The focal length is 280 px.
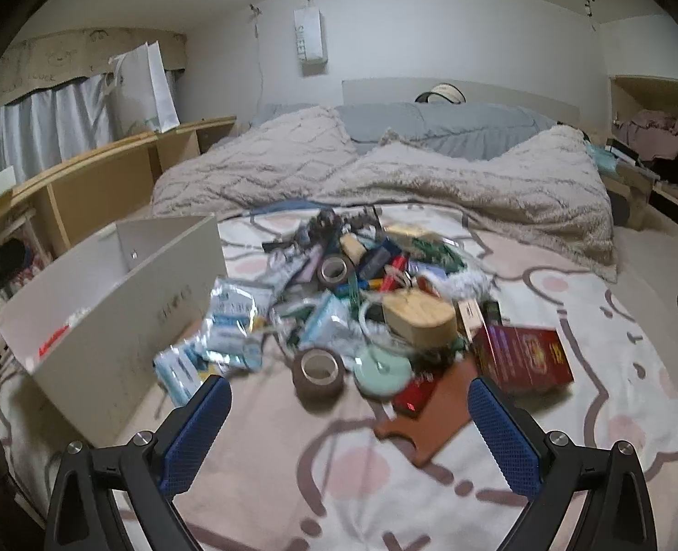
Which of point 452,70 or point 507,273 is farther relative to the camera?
point 452,70

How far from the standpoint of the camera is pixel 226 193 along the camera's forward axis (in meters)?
0.666

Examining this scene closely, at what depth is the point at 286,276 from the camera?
1.094 ft

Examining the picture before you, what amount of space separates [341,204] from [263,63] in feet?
3.478

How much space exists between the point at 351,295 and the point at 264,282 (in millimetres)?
99

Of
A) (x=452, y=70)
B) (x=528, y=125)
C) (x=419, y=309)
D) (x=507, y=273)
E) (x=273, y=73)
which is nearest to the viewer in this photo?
(x=419, y=309)

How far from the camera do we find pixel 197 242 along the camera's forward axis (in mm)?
319

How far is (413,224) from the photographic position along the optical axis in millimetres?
461

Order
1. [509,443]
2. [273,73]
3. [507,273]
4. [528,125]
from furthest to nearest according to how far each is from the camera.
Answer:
[273,73], [528,125], [507,273], [509,443]

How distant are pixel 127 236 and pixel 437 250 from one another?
1.700 feet

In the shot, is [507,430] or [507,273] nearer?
[507,430]

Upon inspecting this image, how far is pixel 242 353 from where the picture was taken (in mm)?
254

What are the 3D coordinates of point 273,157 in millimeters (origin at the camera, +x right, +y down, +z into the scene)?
(-189, -340, 750)

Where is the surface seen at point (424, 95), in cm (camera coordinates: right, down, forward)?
(30.6, -67.9, 86.9)

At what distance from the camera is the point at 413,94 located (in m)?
1.030

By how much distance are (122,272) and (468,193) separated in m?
0.666

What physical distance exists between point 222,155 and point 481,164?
28.18 inches

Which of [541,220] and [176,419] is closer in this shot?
[176,419]

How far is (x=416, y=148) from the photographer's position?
79.5 centimetres

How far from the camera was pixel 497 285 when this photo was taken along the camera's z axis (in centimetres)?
31.9

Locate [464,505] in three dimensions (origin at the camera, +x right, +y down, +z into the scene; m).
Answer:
(0.077, 0.141, 0.119)

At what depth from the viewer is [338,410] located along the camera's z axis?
20.5 centimetres

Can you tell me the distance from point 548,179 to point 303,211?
19.31 inches
